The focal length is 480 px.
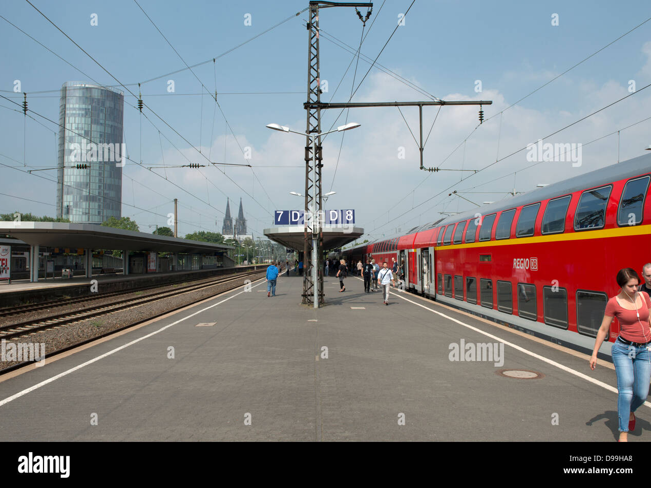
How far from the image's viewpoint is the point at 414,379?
7.52 metres

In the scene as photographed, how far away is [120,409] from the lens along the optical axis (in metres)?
6.10

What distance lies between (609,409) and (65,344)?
37.2 feet

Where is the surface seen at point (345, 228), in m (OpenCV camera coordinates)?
(1.84, -1.41, 44.06)

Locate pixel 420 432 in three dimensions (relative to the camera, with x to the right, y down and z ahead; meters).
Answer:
(1.02, 2.02, 5.12)

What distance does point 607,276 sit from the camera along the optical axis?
8.35 metres

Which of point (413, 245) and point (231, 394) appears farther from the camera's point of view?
point (413, 245)

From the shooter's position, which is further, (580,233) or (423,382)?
(580,233)

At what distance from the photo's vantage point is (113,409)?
6.10 metres

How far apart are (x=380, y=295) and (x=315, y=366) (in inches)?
688

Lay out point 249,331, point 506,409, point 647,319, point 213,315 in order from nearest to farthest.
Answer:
point 647,319 → point 506,409 → point 249,331 → point 213,315

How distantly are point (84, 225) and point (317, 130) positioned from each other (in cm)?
1862

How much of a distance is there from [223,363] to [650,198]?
7669 mm

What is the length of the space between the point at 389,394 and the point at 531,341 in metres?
5.52

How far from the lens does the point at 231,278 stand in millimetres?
52744

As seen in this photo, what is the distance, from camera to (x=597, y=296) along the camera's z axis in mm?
8706

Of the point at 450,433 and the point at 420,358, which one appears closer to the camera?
the point at 450,433

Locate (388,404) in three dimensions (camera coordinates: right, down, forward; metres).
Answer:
(0.81, 2.08, 6.17)

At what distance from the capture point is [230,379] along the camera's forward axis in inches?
302

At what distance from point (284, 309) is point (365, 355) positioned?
9.17 meters

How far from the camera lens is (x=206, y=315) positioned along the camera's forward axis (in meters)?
17.1

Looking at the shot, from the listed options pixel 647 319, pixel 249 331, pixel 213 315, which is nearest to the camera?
pixel 647 319
